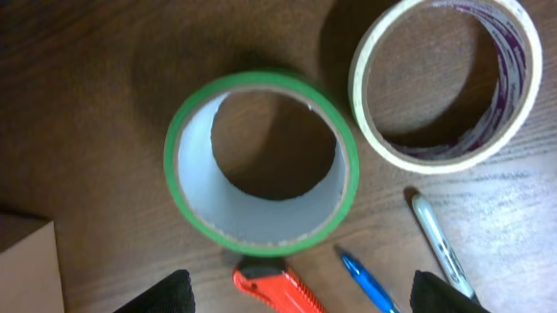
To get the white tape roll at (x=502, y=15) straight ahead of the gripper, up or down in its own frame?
up
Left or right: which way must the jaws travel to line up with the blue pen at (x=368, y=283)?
right
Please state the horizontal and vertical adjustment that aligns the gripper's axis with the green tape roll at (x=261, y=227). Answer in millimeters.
left: 24 millimeters, down: 26 millimeters
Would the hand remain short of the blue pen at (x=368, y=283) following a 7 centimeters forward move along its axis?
yep
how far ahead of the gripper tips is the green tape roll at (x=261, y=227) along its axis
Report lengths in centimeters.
7.0 centimeters
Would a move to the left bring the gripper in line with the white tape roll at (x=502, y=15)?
nope
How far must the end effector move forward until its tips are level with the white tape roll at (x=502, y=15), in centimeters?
8.8 centimeters
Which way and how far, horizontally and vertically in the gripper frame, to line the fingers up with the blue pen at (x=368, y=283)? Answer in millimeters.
right: 43 millimeters, down: 87 millimeters
